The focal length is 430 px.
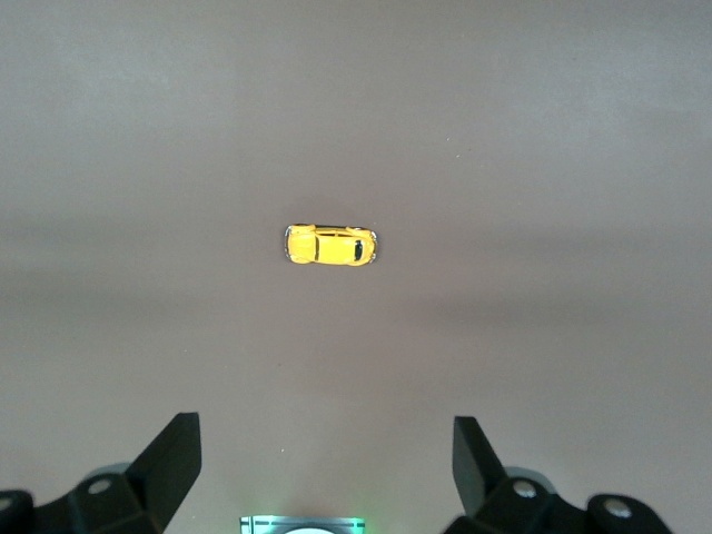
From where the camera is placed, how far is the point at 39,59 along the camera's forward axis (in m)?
0.474

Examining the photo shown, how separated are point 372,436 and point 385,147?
406 millimetres

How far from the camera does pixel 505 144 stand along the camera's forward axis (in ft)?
1.657

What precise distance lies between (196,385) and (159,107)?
0.365 metres

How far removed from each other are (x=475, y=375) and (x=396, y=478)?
20.7 centimetres

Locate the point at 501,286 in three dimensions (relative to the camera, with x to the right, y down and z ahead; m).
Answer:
(0.184, 0.023, 0.557)

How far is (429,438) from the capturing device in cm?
62.8

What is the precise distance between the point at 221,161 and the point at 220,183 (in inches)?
0.99

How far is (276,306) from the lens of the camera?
56.6 centimetres

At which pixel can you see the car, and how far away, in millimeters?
(332, 246), 509 millimeters

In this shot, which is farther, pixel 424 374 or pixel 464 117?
pixel 424 374

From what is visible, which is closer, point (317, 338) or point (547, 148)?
point (547, 148)

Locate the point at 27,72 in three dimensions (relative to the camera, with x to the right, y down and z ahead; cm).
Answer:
(-37.1, -21.9, 47.8)

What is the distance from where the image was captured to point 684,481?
0.652 m

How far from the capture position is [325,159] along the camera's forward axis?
1.673 feet

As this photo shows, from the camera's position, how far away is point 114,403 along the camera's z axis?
60.7 cm

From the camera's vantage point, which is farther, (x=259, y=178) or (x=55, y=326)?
(x=55, y=326)

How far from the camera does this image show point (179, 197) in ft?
1.710
